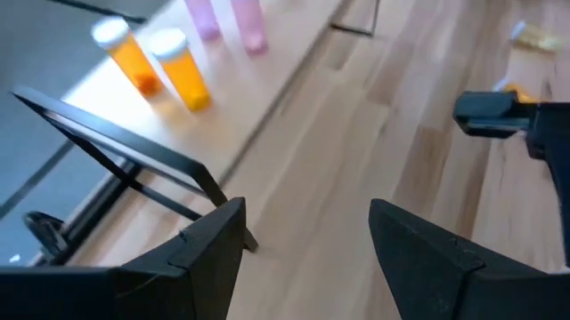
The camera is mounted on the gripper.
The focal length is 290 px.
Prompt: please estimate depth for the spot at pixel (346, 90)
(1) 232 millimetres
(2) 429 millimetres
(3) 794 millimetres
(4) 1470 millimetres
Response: (2) 429 millimetres

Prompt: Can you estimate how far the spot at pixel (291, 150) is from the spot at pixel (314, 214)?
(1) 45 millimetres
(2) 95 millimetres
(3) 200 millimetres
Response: (2) 95 millimetres

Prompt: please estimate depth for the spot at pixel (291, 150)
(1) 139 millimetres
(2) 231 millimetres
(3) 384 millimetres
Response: (3) 384 millimetres

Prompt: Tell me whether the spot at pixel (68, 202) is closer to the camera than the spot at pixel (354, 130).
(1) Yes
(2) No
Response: (2) No

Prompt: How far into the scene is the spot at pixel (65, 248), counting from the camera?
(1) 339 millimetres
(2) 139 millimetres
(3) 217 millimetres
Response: (1) 339 millimetres

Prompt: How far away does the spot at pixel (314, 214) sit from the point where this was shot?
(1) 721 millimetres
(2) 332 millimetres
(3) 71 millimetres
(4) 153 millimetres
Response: (2) 332 millimetres

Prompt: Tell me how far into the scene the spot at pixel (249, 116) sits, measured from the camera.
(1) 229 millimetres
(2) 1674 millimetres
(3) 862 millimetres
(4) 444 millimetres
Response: (1) 229 millimetres

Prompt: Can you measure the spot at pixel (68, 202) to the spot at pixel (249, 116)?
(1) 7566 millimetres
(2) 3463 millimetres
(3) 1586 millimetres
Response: (3) 1586 millimetres

